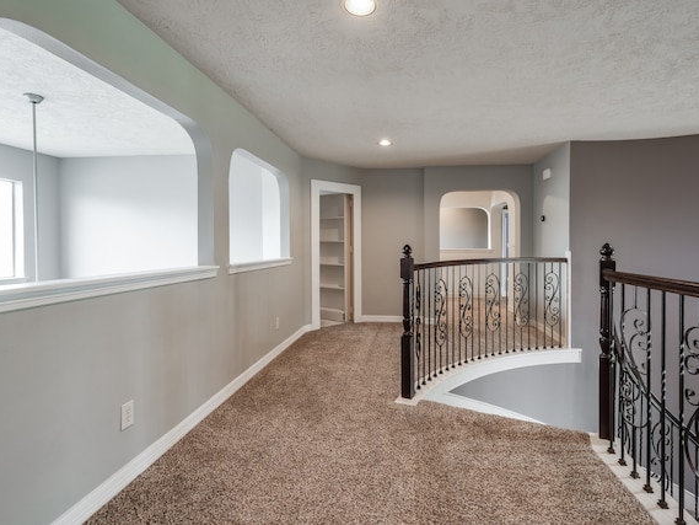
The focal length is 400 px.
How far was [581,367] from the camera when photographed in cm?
440

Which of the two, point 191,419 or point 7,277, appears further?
point 7,277

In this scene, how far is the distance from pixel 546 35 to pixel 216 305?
103 inches

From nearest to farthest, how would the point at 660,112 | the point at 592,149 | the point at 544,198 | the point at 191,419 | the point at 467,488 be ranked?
the point at 467,488, the point at 191,419, the point at 660,112, the point at 592,149, the point at 544,198

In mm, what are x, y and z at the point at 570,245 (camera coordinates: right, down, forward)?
(2436, -191, 4399)

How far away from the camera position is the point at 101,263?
17.5ft

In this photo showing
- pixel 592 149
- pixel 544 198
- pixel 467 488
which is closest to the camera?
pixel 467 488

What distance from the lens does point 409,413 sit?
2.66 metres

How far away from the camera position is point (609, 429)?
7.23 ft

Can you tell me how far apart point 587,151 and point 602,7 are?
286 centimetres

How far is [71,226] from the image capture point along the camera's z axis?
17.5 feet

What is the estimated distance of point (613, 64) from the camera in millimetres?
2498

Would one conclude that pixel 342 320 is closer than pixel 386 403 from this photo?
No

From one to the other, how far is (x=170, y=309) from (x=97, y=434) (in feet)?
2.35

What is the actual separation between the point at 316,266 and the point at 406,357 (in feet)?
8.62

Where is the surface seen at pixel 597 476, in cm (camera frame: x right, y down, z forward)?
(119, 103, 192)

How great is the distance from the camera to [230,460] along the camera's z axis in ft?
6.89

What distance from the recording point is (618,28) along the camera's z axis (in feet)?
6.83

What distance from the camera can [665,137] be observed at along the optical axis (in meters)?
4.26

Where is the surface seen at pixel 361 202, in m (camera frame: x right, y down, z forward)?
(0.18, -0.91, 5.99)

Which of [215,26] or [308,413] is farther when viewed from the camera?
[308,413]

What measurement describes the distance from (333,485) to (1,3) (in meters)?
2.27

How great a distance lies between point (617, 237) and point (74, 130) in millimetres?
5830
